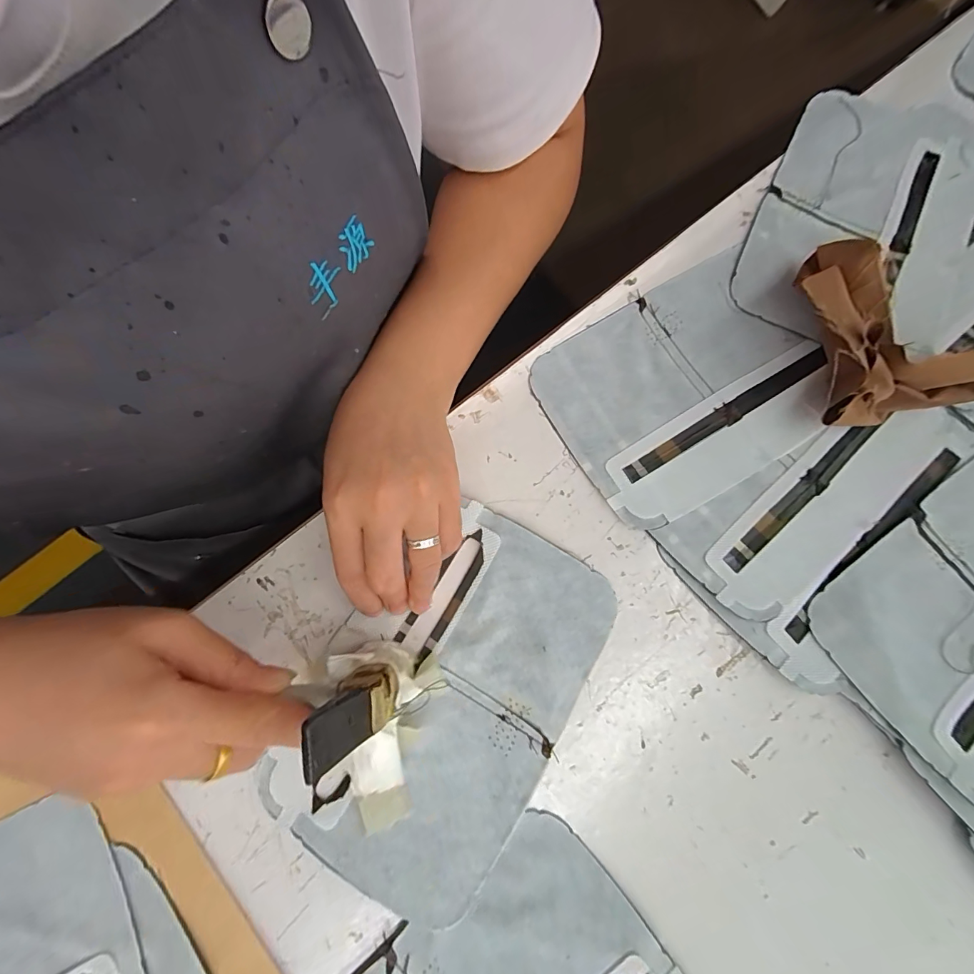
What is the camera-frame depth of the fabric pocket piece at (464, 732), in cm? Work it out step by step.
Edge pixels: (572, 556), (363, 895)
True size across the view ≈ 21.9 cm
Size in pixels = √((572 - 363)² + (895 - 556)²) = 398 px
Focal length ≈ 430 px
Distance = focal length × true size / size in pixels = 430 × 21.9 / 398 = 23.7 cm
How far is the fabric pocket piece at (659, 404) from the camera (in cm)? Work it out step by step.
Edge pixels: (587, 477), (816, 343)
True size across the view ≈ 16.4 cm
Size in pixels = √((816 - 587)² + (477 - 343)²) = 265 px
Distance = focal length × true size / size in pixels = 430 × 16.4 / 265 = 26.6 cm
